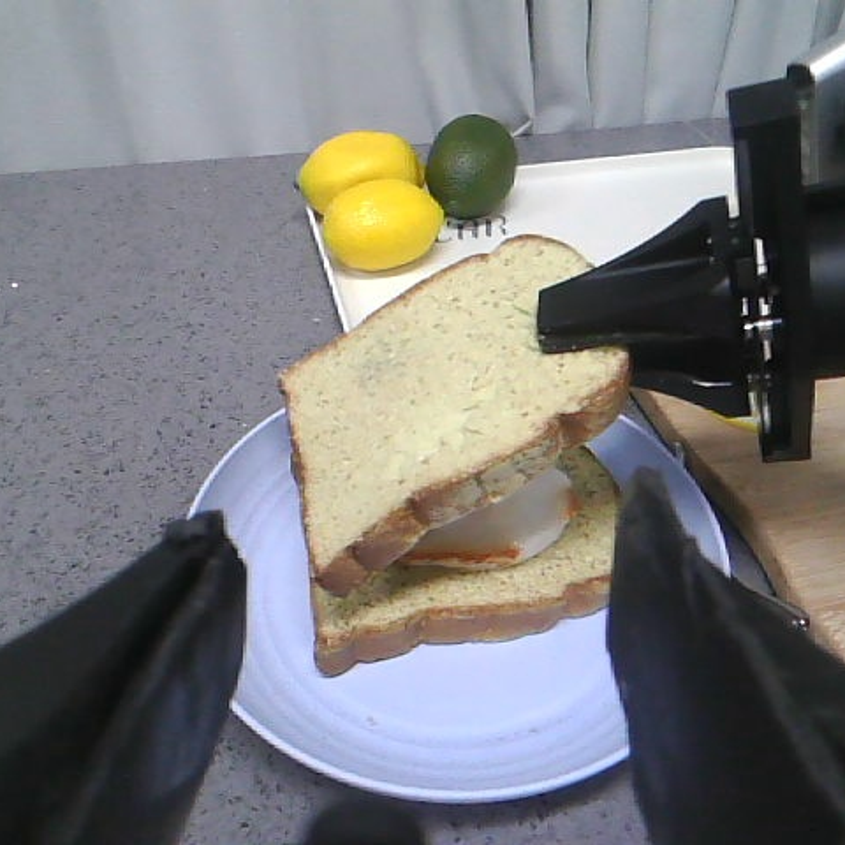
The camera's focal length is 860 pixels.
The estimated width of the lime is 61 mm.
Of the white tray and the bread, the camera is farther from the white tray.
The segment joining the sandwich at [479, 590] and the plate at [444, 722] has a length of 51 mm.
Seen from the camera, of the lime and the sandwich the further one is the lime.
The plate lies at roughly 324 mm from the camera.
